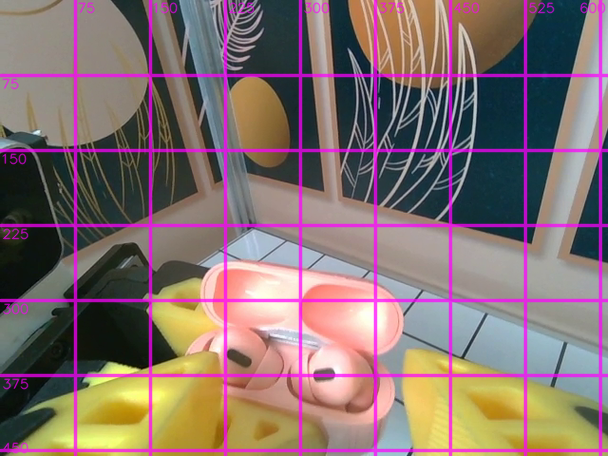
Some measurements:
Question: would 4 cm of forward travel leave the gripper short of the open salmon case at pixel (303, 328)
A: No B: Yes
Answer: A

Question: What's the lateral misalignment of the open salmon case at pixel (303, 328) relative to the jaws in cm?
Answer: Left 0.2 cm

